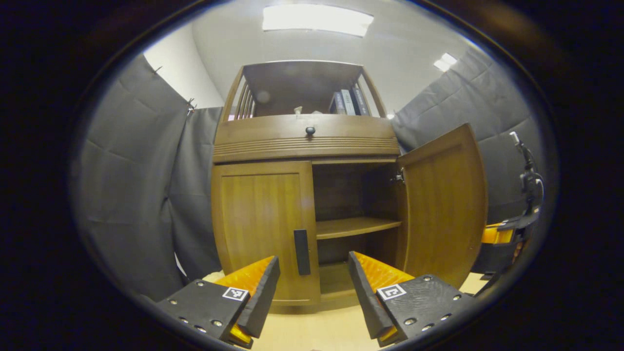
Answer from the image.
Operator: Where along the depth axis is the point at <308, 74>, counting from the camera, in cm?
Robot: 69.8 cm
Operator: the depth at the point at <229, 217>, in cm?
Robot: 39.2 cm
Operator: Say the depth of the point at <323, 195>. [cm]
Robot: 76.7 cm
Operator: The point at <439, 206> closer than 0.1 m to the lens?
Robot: no
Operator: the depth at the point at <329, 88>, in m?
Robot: 0.804 m
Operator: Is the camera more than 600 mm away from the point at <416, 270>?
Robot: no
